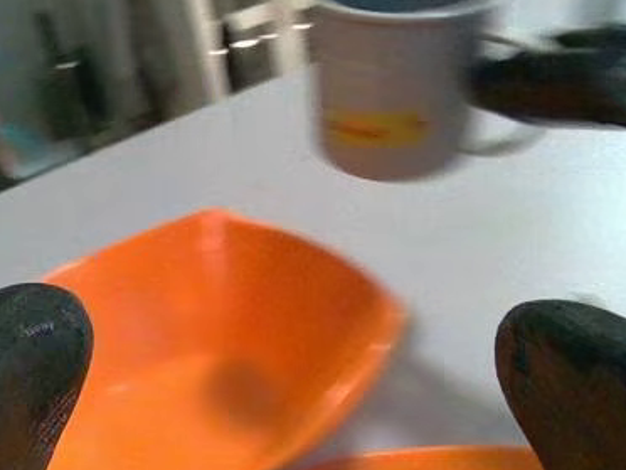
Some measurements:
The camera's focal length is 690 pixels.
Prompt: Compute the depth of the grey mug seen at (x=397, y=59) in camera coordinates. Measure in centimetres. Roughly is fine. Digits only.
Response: 27

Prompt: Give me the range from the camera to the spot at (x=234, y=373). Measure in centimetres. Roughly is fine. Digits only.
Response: 34

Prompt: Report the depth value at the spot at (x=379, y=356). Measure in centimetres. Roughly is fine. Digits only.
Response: 27

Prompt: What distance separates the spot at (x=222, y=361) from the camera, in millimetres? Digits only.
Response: 351

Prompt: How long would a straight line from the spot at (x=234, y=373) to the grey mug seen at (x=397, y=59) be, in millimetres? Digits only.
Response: 172

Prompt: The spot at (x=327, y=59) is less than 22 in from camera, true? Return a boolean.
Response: True

